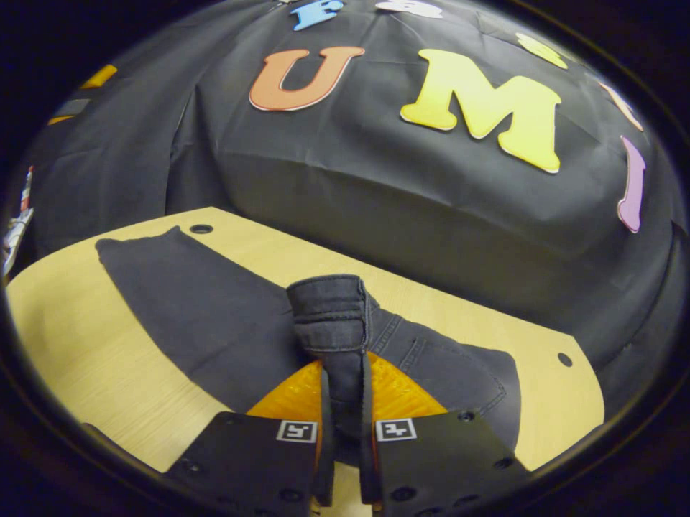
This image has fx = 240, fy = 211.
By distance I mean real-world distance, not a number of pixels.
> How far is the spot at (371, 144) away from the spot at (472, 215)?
roughly 11.3 in
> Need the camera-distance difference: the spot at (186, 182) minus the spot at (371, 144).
roughly 5.9 in
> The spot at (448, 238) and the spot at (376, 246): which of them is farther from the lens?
the spot at (376, 246)
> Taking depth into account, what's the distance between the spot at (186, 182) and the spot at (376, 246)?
roughly 26.7 in
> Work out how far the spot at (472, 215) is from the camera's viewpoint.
roughly 17.3 in
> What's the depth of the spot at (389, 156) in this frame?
roughly 18.0 in
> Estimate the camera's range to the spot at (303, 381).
roughly 4.4 in
